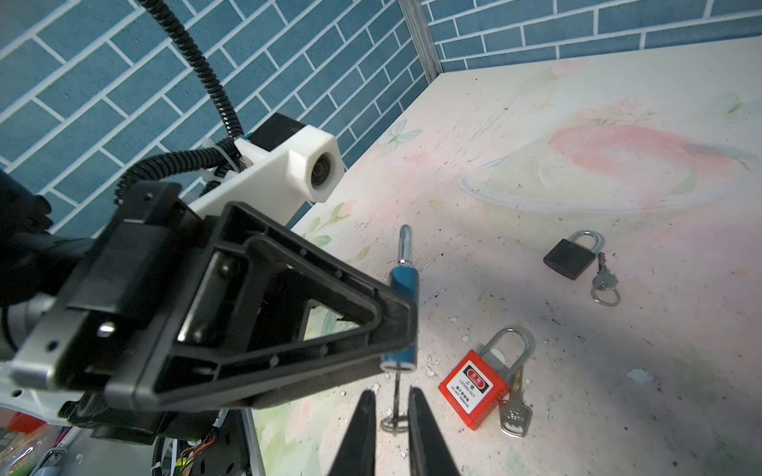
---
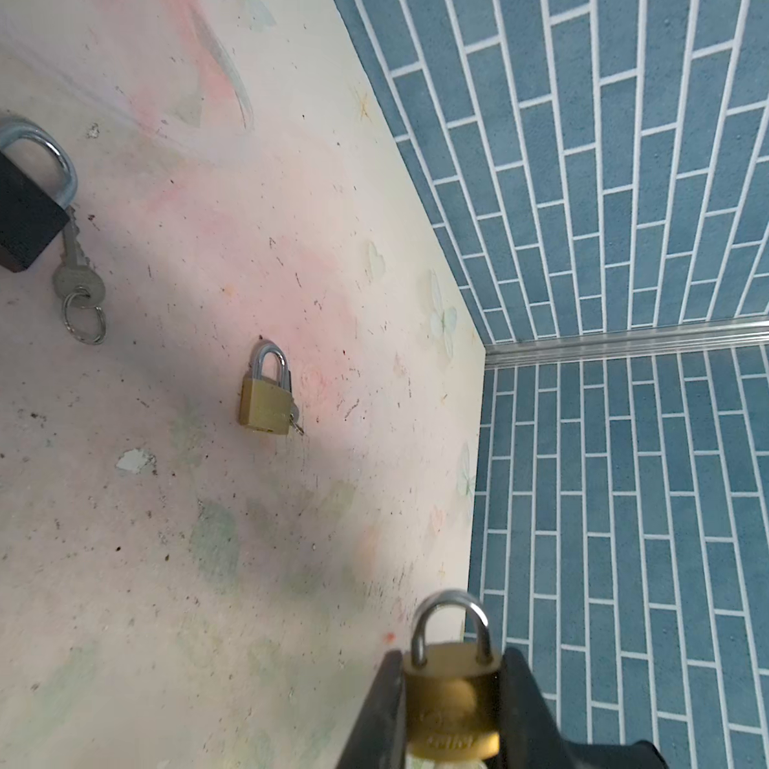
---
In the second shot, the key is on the left.
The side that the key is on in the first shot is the right.
